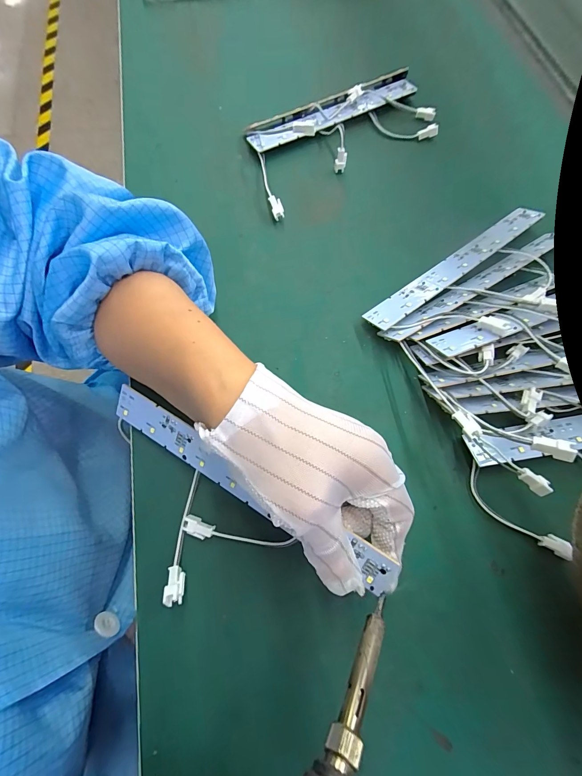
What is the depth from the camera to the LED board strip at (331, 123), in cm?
33.2
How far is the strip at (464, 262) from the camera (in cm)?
27.8
